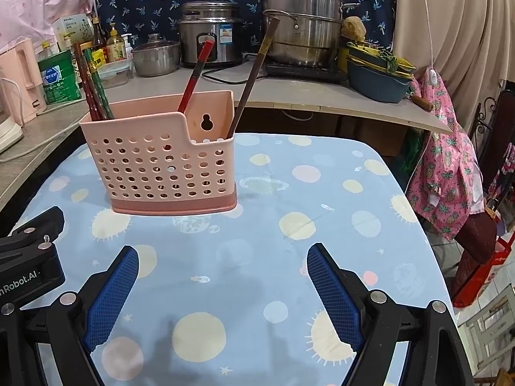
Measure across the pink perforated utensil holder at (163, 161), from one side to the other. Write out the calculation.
Actual size ~ 15.9 cm
Opposite edges: (155, 96), (165, 215)
Size in pixels = sqrt((165 - 155)**2 + (215 - 96)**2) = 119 px
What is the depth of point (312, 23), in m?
0.559
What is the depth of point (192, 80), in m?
0.213
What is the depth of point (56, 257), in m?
0.087
